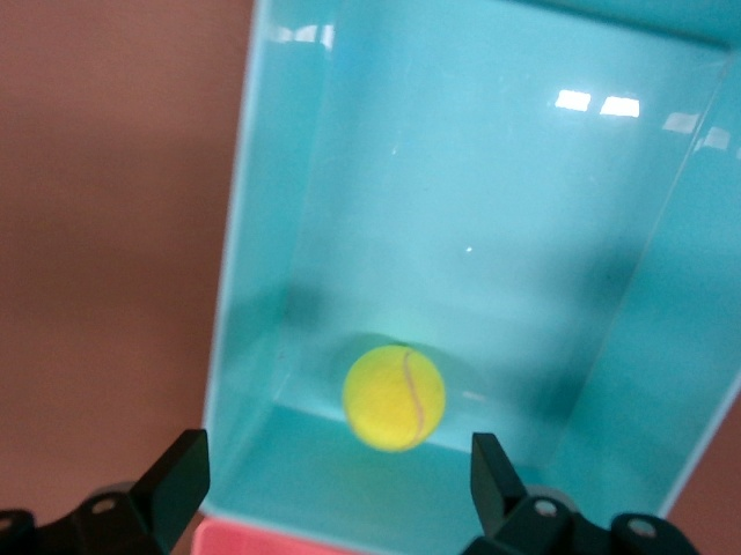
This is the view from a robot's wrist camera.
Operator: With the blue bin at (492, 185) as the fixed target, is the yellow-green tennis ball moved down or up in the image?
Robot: Up.
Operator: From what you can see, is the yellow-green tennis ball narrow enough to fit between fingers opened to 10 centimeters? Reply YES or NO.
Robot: YES.
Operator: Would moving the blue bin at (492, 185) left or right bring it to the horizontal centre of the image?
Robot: Left.
